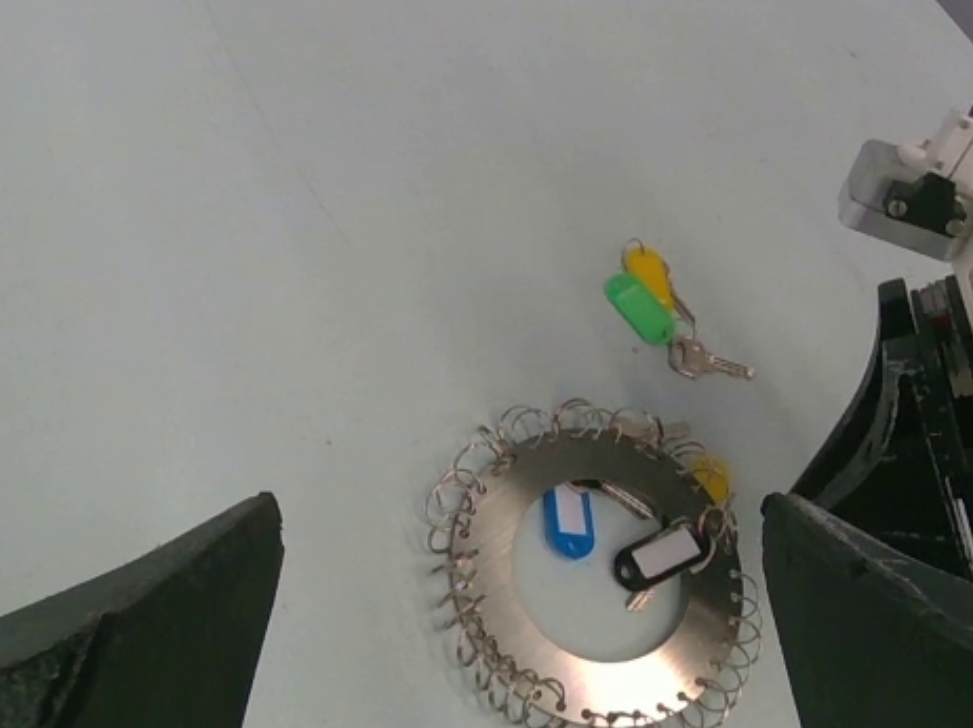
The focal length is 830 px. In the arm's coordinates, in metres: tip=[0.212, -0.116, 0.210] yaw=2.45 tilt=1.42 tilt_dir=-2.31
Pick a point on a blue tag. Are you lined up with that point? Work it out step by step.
Blue tag: at (571, 535)
Going straight down, the gripper lands at: (375, 721)
Gap right in the picture ≈ 0.080 m
Gap up in the picture ≈ 0.085 m
Picture right, in the arm's axes = (cos(yaw), sin(yaw)) = (cos(2.45), sin(2.45)) = (-0.770, 0.638)
Picture up, in the arm's axes = (-sin(yaw), cos(yaw)) = (-0.638, -0.770)
Move = gap right * picture right + gap up * picture up = 0.080 * (-0.770, 0.638) + 0.085 * (-0.638, -0.770) = (-0.116, -0.014) m
Goal = tip + move = (0.212, -0.116) + (-0.116, -0.014) = (0.096, -0.130) m
Length of the move = sqrt((-0.116)^2 + (-0.014)^2) = 0.117 m
Lined up (within 0.02 m)? 0.117 >= 0.02, so no
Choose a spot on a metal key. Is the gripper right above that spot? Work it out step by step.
Metal key: at (693, 360)
Going straight down, the gripper lands at: (375, 721)
Gap right in the picture ≈ 0.156 m
Gap up in the picture ≈ 0.197 m
Picture right, in the arm's axes = (cos(yaw), sin(yaw)) = (cos(2.45), sin(2.45)) = (-0.770, 0.638)
Picture up, in the arm's axes = (-sin(yaw), cos(yaw)) = (-0.638, -0.770)
Move = gap right * picture right + gap up * picture up = 0.156 * (-0.770, 0.638) + 0.197 * (-0.638, -0.770) = (-0.246, -0.052) m
Goal = tip + move = (0.212, -0.116) + (-0.246, -0.052) = (-0.034, -0.168) m
Length of the move = sqrt((-0.246)^2 + (-0.052)^2) = 0.251 m
Lined up (within 0.02 m)? 0.251 >= 0.02, so no
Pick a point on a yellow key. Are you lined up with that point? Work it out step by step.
Yellow key: at (712, 472)
Going straight down, the gripper lands at: (375, 721)
Gap right in the picture ≈ 0.158 m
Gap up in the picture ≈ 0.128 m
Picture right, in the arm's axes = (cos(yaw), sin(yaw)) = (cos(2.45), sin(2.45)) = (-0.770, 0.638)
Picture up, in the arm's axes = (-sin(yaw), cos(yaw)) = (-0.638, -0.770)
Move = gap right * picture right + gap up * picture up = 0.158 * (-0.770, 0.638) + 0.128 * (-0.638, -0.770) = (-0.203, 0.002) m
Goal = tip + move = (0.212, -0.116) + (-0.203, 0.002) = (0.009, -0.114) m
Length of the move = sqrt((-0.203)^2 + 0.002^2) = 0.203 m
Lined up (within 0.02 m)? 0.203 >= 0.02, so no
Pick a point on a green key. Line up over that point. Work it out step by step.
Green key: at (637, 304)
Going straight down, the gripper lands at: (375, 721)
Gap right in the picture ≈ 0.123 m
Gap up in the picture ≈ 0.226 m
Picture right, in the arm's axes = (cos(yaw), sin(yaw)) = (cos(2.45), sin(2.45)) = (-0.770, 0.638)
Picture up, in the arm's axes = (-sin(yaw), cos(yaw)) = (-0.638, -0.770)
Move = gap right * picture right + gap up * picture up = 0.123 * (-0.770, 0.638) + 0.226 * (-0.638, -0.770) = (-0.239, -0.096) m
Goal = tip + move = (0.212, -0.116) + (-0.239, -0.096) = (-0.027, -0.212) m
Length of the move = sqrt((-0.239)^2 + (-0.096)^2) = 0.258 m
Lined up already (within 0.02 m)? 0.258 >= 0.02, so no
